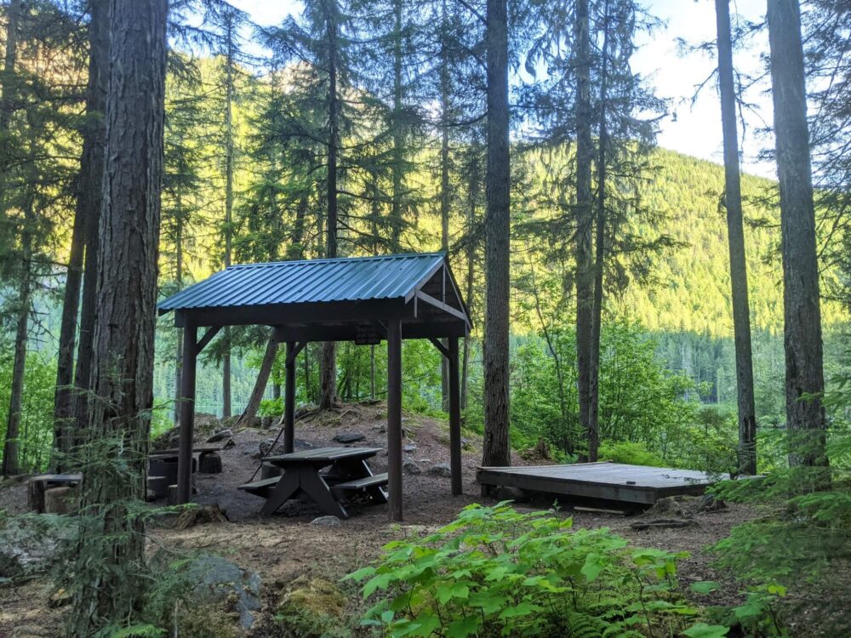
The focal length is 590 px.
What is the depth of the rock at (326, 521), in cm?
713.3
